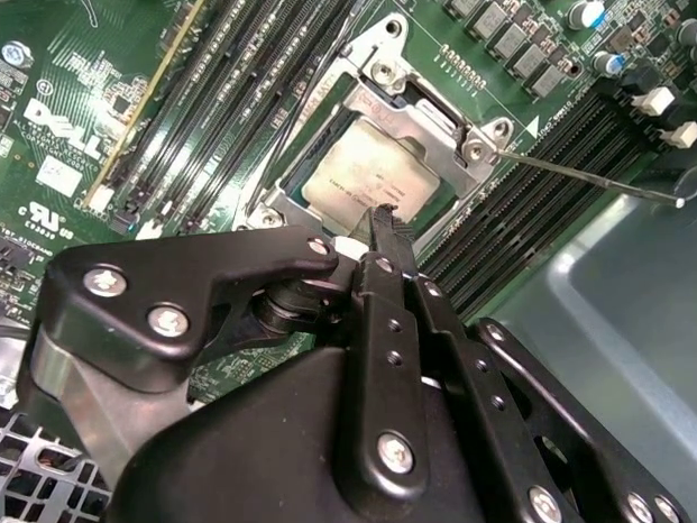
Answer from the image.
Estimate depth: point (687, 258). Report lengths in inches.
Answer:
6.2 in
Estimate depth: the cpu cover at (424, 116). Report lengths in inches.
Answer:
5.8 in
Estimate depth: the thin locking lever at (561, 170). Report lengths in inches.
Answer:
5.4 in
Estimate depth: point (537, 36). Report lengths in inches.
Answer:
6.0 in
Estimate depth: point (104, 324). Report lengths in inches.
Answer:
2.6 in
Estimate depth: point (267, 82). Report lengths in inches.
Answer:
6.0 in
